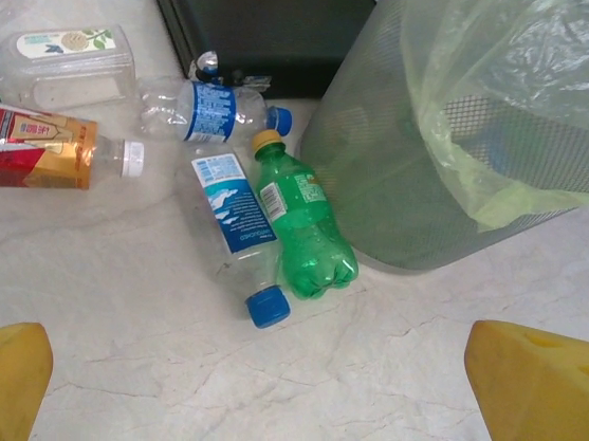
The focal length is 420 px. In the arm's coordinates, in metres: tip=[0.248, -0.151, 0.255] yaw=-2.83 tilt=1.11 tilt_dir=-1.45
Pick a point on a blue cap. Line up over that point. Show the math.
Blue cap: pixel (268, 306)
Where the gripper would land: (129, 436)
Offset right in the image ~ 0.083 m
Offset up in the image ~ 0.085 m
Image right, in the arm's axes = (cos(yaw), sin(yaw)) = (cos(-2.83), sin(-2.83)) = (-0.952, -0.307)
Image up, in the arm's axes = (-sin(yaw), cos(yaw)) = (0.307, -0.952)
Move = offset right * image right + offset up * image up = 0.083 * (-0.952, -0.307) + 0.085 * (0.307, -0.952) = (-0.053, -0.106) m
Target = tip + move = (0.248, -0.151) + (-0.053, -0.106) = (0.195, -0.257) m
Length of the move = sqrt((-0.053)**2 + (-0.106)**2) = 0.119 m
Lined up before moving (within 0.02 m)? 0.119 >= 0.02, so no
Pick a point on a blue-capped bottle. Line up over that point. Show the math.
Blue-capped bottle: pixel (183, 110)
Where the gripper would land: (129, 436)
Offset right in the image ~ -0.001 m
Offset up in the image ~ 0.248 m
Image right, in the arm's axes = (cos(yaw), sin(yaw)) = (cos(-2.83), sin(-2.83)) = (-0.952, -0.307)
Image up, in the arm's axes = (-sin(yaw), cos(yaw)) = (0.307, -0.952)
Move = offset right * image right + offset up * image up = -0.001 * (-0.952, -0.307) + 0.248 * (0.307, -0.952) = (0.077, -0.236) m
Target = tip + move = (0.248, -0.151) + (0.077, -0.236) = (0.325, -0.387) m
Length of the move = sqrt(0.077**2 + (-0.236)**2) = 0.248 m
Lined up before moving (within 0.02 m)? 0.248 >= 0.02, so no
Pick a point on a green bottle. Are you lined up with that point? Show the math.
Green bottle: pixel (317, 258)
Where the gripper would land: (129, 436)
Offset right in the image ~ 0.122 m
Offset up in the image ~ 0.125 m
Image right, in the arm's axes = (cos(yaw), sin(yaw)) = (cos(-2.83), sin(-2.83)) = (-0.952, -0.307)
Image up, in the arm's axes = (-sin(yaw), cos(yaw)) = (0.307, -0.952)
Move = offset right * image right + offset up * image up = 0.122 * (-0.952, -0.307) + 0.125 * (0.307, -0.952) = (-0.078, -0.156) m
Target = tip + move = (0.248, -0.151) + (-0.078, -0.156) = (0.170, -0.307) m
Length of the move = sqrt((-0.078)**2 + (-0.156)**2) = 0.174 m
Lined up (within 0.02 m)? 0.174 >= 0.02, so no
